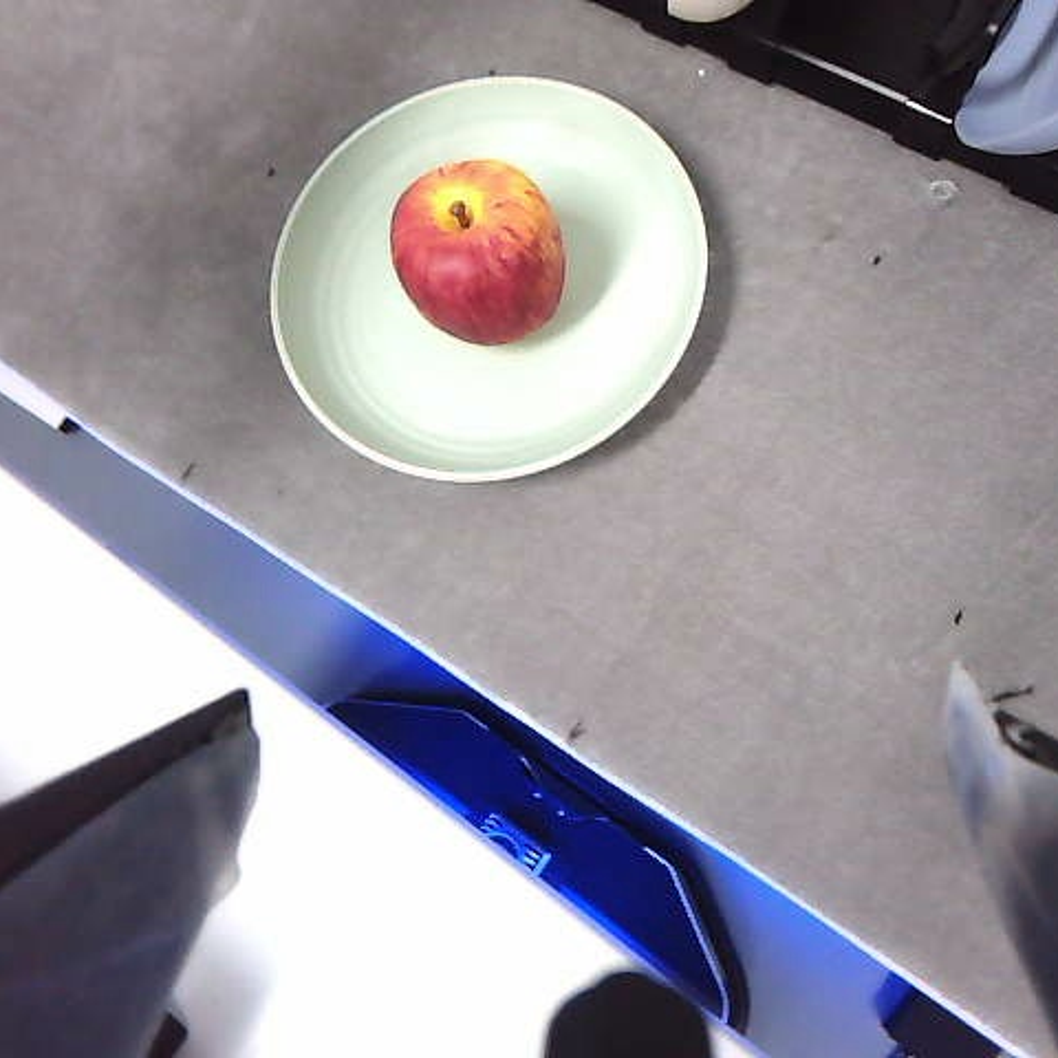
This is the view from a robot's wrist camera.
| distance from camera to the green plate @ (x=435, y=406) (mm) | 448 |
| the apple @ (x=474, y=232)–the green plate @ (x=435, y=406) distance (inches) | 3.3 |
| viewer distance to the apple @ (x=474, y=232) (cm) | 39.6 |
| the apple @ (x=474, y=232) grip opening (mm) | 69 |
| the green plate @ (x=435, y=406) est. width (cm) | 19.6 |
